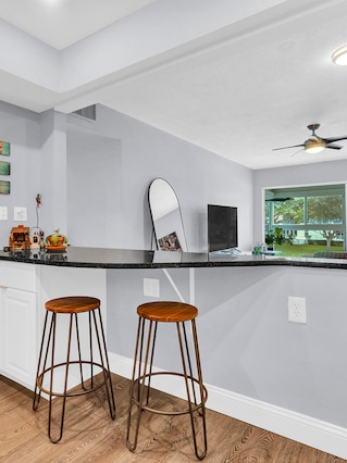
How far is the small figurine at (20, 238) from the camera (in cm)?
262.7
